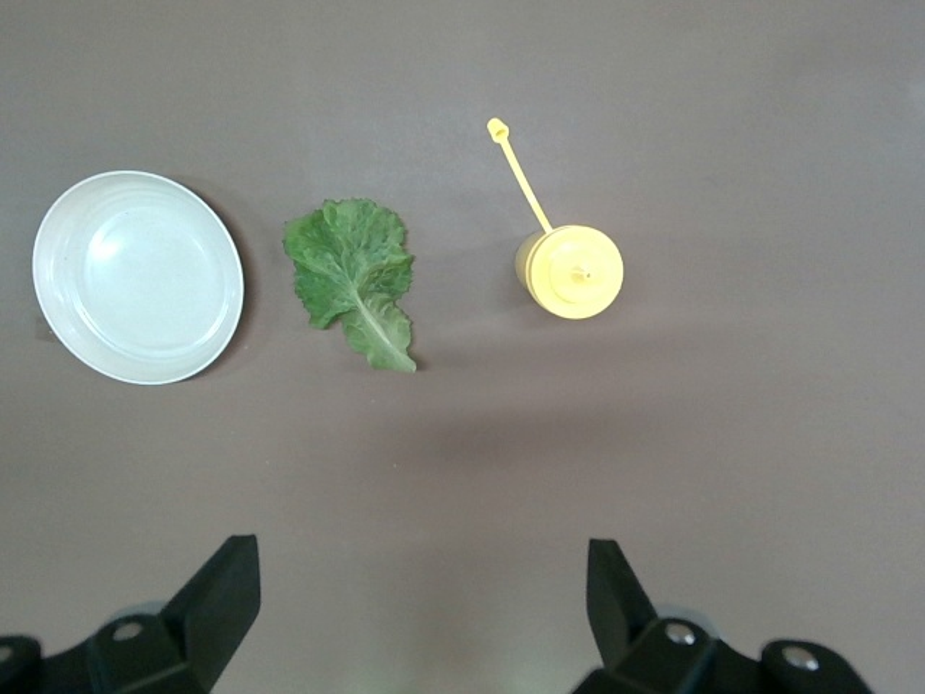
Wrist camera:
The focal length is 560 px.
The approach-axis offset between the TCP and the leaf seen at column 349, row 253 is 0.37 m.
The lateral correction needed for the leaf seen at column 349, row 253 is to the left.
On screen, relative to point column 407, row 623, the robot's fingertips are higher.
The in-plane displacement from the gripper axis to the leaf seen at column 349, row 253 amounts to 0.09 m left and 0.11 m up.
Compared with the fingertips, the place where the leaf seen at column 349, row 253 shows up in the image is higher.
